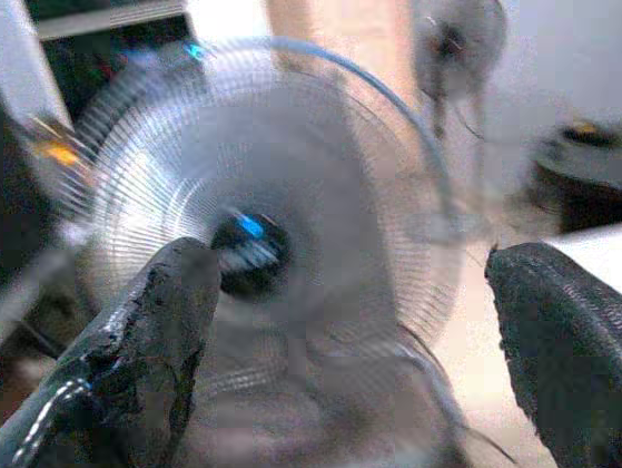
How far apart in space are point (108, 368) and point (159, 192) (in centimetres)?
43.2

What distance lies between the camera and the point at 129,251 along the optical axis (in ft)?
1.55

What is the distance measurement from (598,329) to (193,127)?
1.468 ft

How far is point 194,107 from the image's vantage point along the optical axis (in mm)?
462

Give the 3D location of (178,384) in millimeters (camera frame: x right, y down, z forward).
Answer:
(-22, 25, 75)

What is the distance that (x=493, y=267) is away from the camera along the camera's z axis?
0.301 ft

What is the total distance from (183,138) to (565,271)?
43.7 centimetres

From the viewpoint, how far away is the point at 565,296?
7.2 cm

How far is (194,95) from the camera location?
46.1 cm

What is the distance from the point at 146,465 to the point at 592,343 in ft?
0.22

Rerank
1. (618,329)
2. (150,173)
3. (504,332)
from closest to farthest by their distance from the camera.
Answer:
1. (618,329)
2. (504,332)
3. (150,173)

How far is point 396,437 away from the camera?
0.61 metres

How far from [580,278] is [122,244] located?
0.46 m

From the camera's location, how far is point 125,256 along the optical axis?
0.47 m

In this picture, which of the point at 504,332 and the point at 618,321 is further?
the point at 504,332

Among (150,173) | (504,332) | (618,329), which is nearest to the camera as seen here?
(618,329)

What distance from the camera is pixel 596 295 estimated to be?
2.75 inches

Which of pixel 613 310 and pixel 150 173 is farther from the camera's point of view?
pixel 150 173

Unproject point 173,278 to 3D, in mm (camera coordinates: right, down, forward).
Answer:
(-25, 8, 83)

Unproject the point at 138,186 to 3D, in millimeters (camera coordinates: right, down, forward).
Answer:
(-177, -49, 469)

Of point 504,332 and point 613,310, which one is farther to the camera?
point 504,332

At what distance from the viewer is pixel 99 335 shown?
0.203 feet
